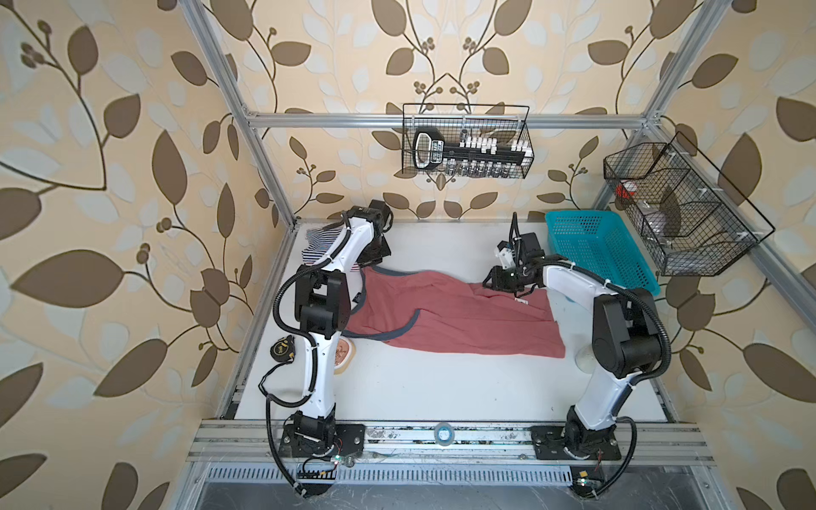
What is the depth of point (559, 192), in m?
1.161
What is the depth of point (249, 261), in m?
1.002
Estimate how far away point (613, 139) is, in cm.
100.1
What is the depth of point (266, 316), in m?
0.992
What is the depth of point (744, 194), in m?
0.644
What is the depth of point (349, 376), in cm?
88.0
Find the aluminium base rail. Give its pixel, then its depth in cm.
(675, 466), 76.7 cm
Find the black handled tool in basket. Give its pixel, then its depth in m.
(429, 148), 0.847 m
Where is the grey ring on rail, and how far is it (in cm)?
(444, 433), 76.7 cm
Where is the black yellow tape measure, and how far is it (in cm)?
(284, 349), 87.5 cm
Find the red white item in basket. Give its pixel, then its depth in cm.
(629, 190), 89.9 cm
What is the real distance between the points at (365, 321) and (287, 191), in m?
0.587
